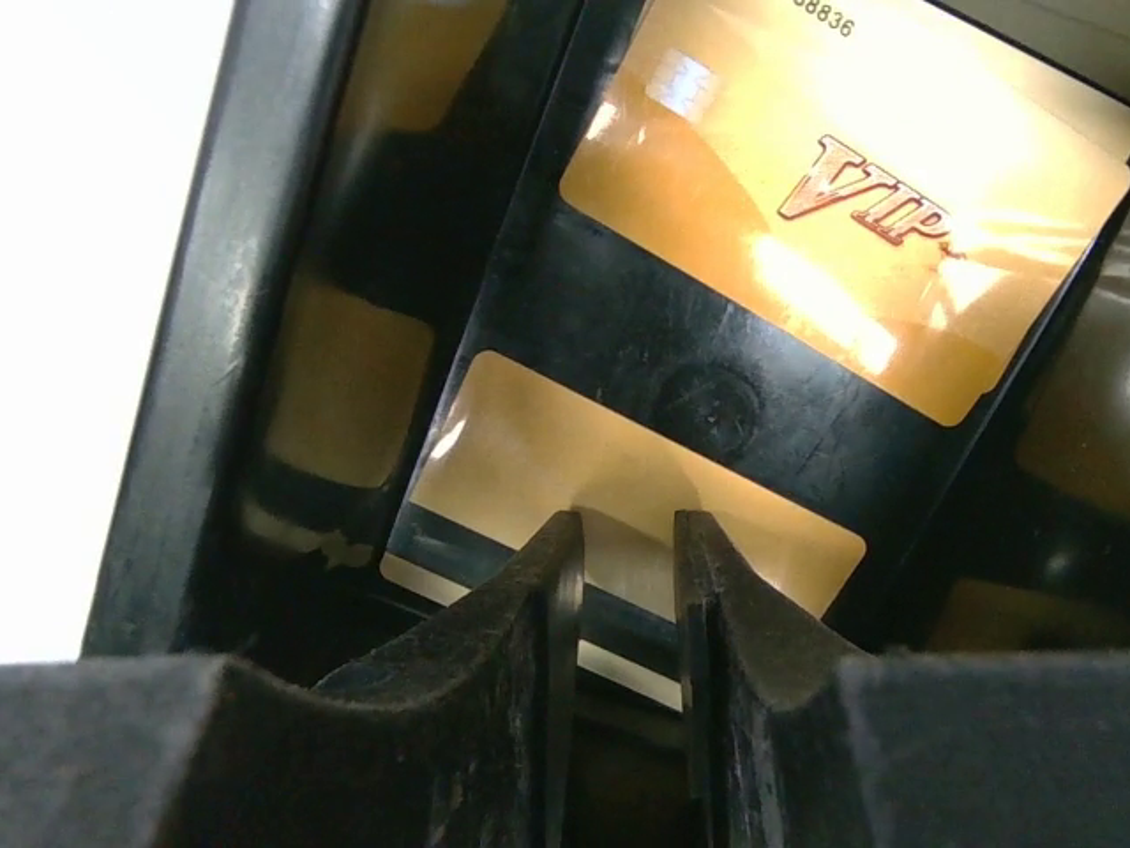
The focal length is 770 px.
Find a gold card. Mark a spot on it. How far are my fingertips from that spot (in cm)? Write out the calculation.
Where the fingertips would meet: pixel (631, 523), depth ≈ 14.9 cm
Gold card: pixel (537, 451), depth ≈ 16.0 cm
Forward = object depth - fingertip depth = 16.0 - 14.9 = 1.1 cm
Right of the fingertips ≈ -2.0 cm
Down from the fingertips ≈ -1.4 cm
Total distance = √(forward² + right² + down²) = √(1.1² + (-2.0)² + (-1.4)²) = 2.7 cm
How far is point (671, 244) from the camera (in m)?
0.149
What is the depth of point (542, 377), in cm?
15.6
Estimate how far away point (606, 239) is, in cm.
14.9
